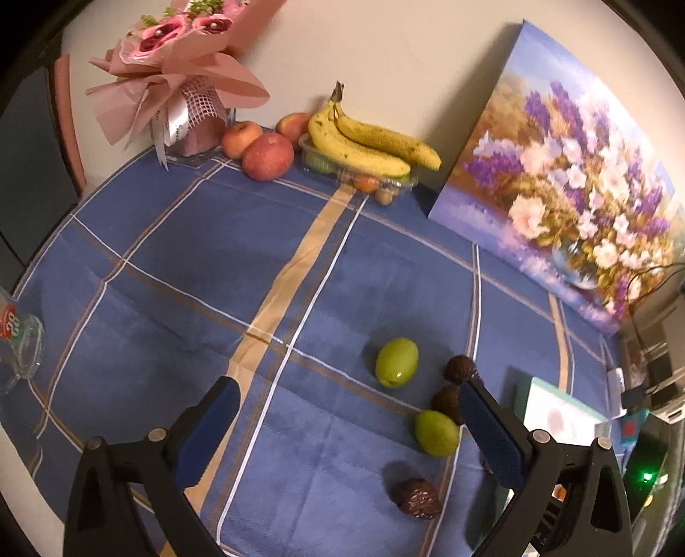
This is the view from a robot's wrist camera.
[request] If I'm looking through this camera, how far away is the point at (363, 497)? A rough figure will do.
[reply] 19cm
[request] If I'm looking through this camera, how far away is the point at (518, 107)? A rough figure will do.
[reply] 23cm
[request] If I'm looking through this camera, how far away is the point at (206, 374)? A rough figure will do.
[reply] 21cm
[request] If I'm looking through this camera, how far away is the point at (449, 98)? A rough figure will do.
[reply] 30cm
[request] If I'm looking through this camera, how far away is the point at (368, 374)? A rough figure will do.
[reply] 25cm
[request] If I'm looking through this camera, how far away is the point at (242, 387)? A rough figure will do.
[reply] 21cm
